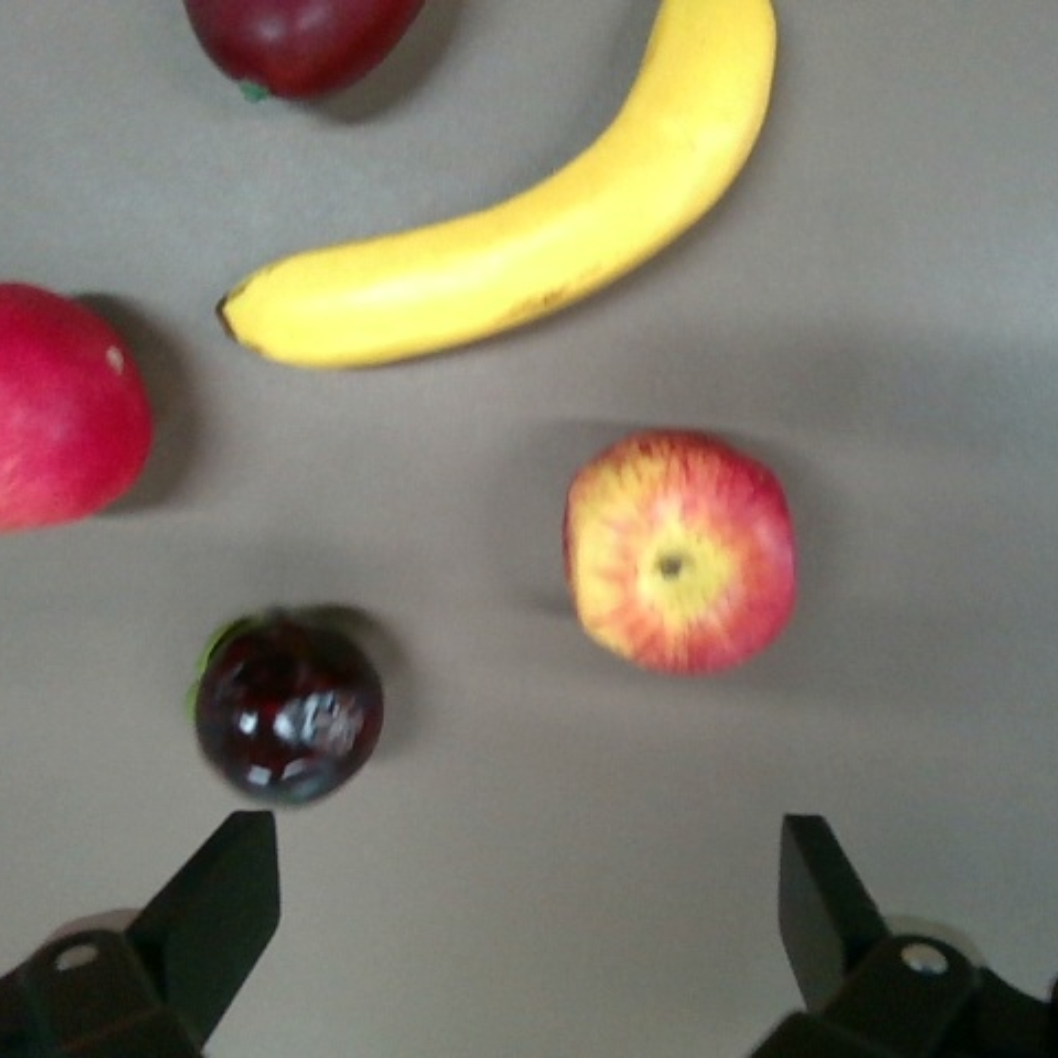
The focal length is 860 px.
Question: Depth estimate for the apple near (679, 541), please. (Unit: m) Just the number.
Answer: 0.233

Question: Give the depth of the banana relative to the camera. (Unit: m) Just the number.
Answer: 0.243

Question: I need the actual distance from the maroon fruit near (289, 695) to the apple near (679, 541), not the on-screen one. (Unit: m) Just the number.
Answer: 0.130

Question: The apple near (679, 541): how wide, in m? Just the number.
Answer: 0.064

